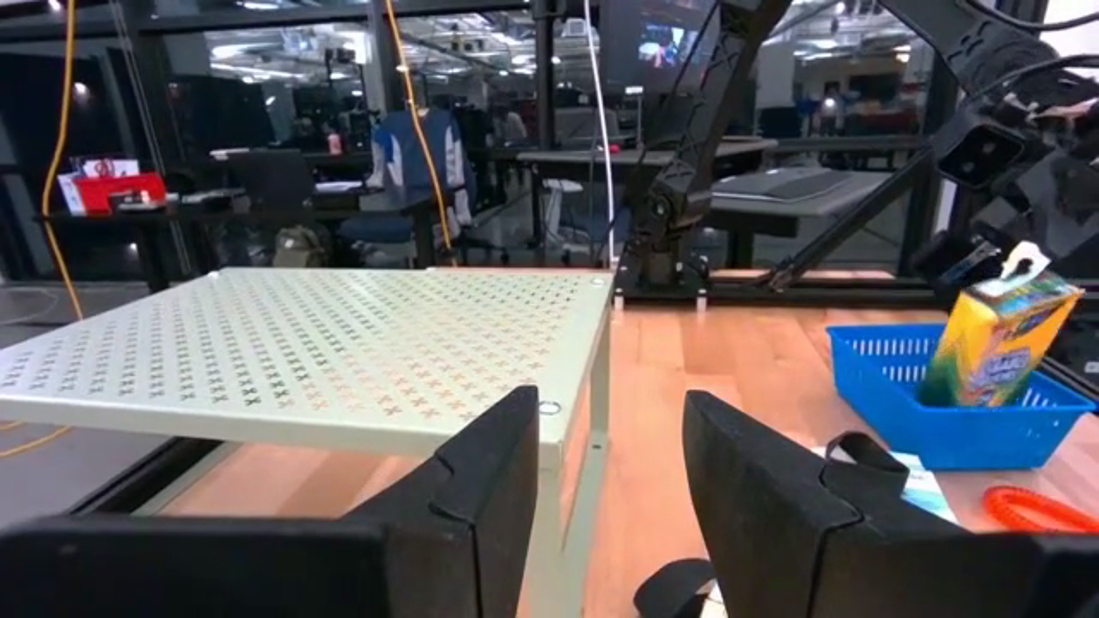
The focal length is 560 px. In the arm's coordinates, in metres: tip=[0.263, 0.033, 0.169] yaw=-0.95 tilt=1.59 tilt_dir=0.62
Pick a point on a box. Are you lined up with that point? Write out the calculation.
Box: at (996, 344)
Where the gripper would land, going straight down: below the picture
Error right in the picture ≈ 0.267 m
Error up in the picture ≈ 0.228 m
Picture right, in the arm's axes = (cos(yaw), sin(yaw)) = (cos(-0.95), sin(-0.95)) = (0.582, -0.813)
Picture up, in the arm's axes = (-sin(yaw), cos(yaw)) = (0.813, 0.582)
Move = error right × picture right + error up × picture up = 0.267 × (0.582, -0.813) + 0.228 × (0.813, 0.582) = (0.341, -0.084) m
Goal = tip + move = (0.263, 0.033) + (0.341, -0.084) = (0.604, -0.051) m
Length of the move = √(0.341² + (-0.084)²) = 0.351 m
Lined up (within 0.02 m)? 0.351 ≥ 0.02, so no
